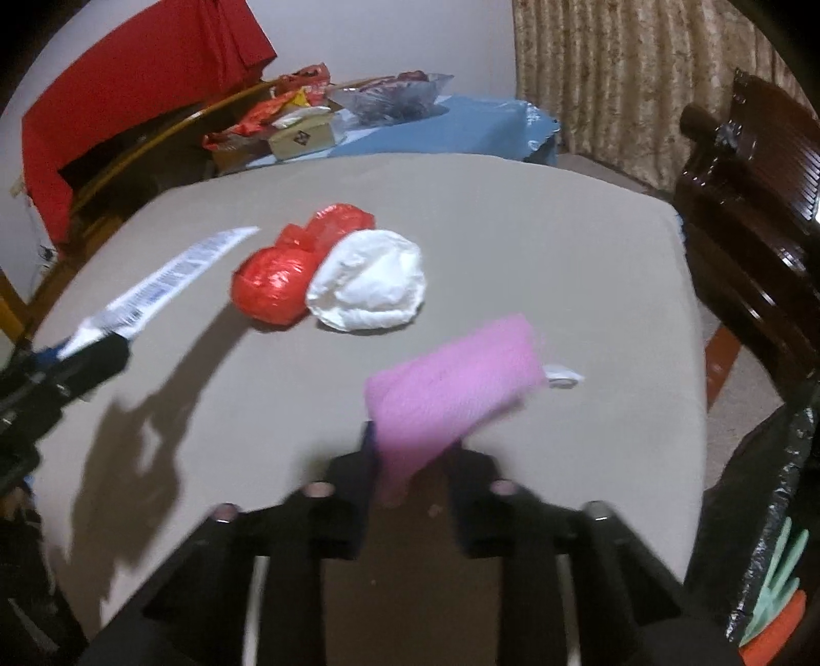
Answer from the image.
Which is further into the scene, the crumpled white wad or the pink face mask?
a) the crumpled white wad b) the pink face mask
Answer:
a)
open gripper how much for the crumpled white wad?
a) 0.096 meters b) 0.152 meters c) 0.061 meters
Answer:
c)
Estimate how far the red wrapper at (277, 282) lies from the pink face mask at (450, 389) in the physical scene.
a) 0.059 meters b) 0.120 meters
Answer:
b)
